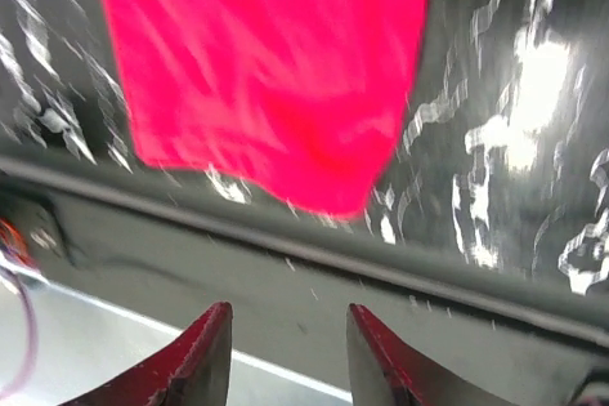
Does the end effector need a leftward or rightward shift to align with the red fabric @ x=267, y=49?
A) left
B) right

A)

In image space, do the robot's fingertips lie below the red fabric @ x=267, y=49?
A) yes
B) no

A)

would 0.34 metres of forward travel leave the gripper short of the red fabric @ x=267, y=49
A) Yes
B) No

B)

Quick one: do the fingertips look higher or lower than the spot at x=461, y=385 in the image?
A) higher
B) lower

A)

